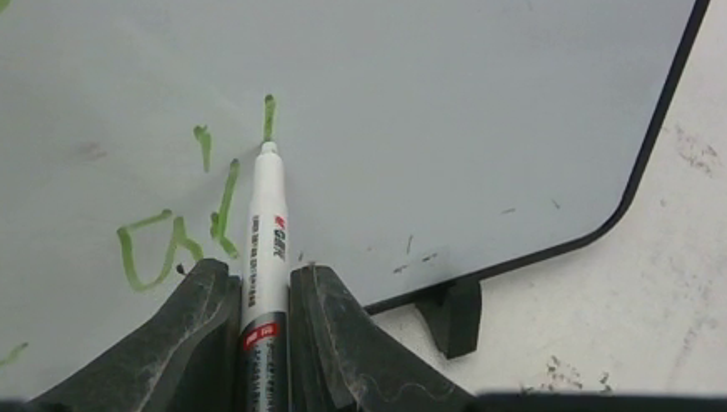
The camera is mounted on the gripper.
Q1. Point <277, 379> vs point <702, 87>, which is nearer the lens?
A1. point <277, 379>

Q2. Point <562, 312> vs point <129, 75>, which is nearer the lens?
A2. point <129, 75>

Q3. Point <134, 361> vs point <172, 207>, which is nearer the lens?
A3. point <134, 361>

Q4. 50 centimetres — is point <325, 65> closer than that to the camera?
A4. yes

